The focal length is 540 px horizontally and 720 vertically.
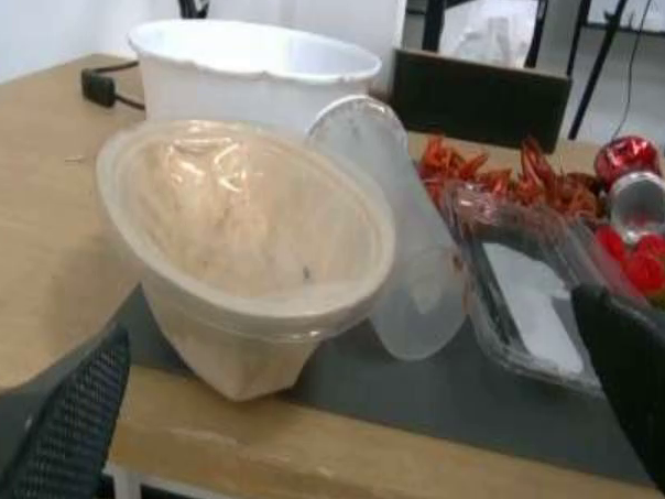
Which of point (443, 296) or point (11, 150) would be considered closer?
point (443, 296)

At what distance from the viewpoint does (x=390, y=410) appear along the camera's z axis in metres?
0.259

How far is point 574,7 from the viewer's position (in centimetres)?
248.7

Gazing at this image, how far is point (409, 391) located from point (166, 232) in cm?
14.8

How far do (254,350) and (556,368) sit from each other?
0.147 meters

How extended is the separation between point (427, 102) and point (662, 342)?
62.8 centimetres

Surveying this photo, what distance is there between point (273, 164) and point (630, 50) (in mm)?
2821

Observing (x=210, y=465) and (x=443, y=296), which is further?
(x=443, y=296)

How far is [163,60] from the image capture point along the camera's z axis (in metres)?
0.385

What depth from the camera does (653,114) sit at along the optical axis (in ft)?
8.979

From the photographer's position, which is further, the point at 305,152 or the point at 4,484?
the point at 305,152

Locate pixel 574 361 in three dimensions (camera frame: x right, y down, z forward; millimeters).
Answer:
(129, 45, 291)

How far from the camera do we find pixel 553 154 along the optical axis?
71.2 centimetres

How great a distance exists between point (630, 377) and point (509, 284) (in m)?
0.255

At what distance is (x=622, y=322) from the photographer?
0.331ft

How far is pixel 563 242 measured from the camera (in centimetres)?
39.9

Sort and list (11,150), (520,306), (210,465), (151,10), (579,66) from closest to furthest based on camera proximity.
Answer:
(210,465) < (520,306) < (11,150) < (151,10) < (579,66)

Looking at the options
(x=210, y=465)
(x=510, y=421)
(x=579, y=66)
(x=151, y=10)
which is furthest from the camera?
(x=579, y=66)

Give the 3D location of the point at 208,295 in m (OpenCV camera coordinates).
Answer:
(-0.044, 0.013, 0.188)

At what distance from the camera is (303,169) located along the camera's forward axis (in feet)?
1.077

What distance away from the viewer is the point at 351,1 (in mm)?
745

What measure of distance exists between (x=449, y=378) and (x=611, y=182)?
299mm

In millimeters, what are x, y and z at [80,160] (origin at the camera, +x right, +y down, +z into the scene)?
(-223, -59, 467)
